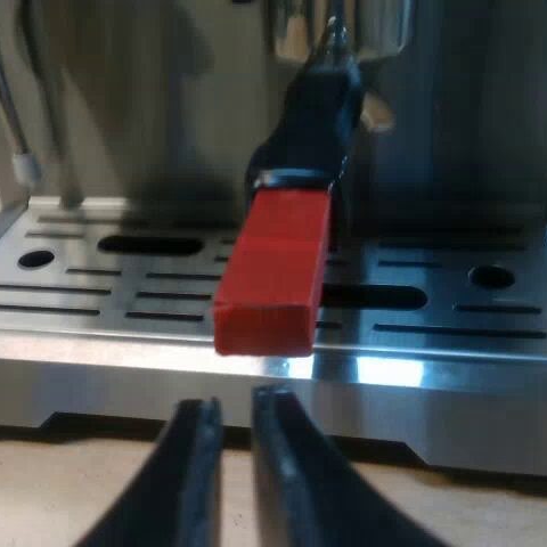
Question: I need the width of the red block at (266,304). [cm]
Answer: 2.1 cm

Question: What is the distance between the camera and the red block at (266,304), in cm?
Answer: 14.3 cm

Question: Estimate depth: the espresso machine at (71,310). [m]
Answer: 0.321 m

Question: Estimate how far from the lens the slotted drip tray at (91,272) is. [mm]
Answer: 344 mm

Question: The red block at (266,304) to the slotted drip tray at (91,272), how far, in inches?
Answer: 8.4 in

